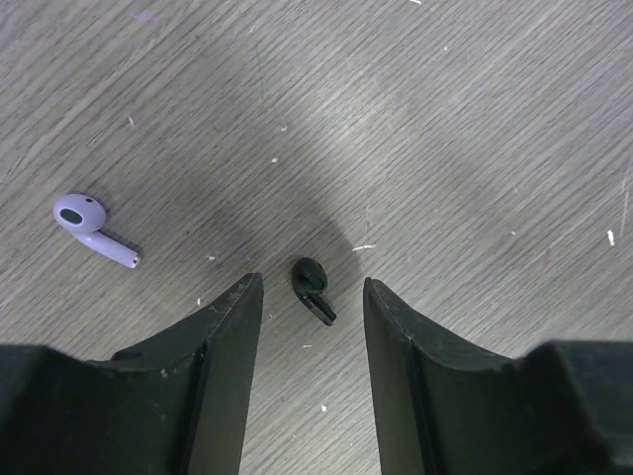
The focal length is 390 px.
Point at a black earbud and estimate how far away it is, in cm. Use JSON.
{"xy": [309, 277], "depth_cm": 15.1}
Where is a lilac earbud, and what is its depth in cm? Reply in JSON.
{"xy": [80, 215], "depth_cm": 12.5}
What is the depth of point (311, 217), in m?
0.154
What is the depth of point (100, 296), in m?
0.145
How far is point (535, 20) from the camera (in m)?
0.152
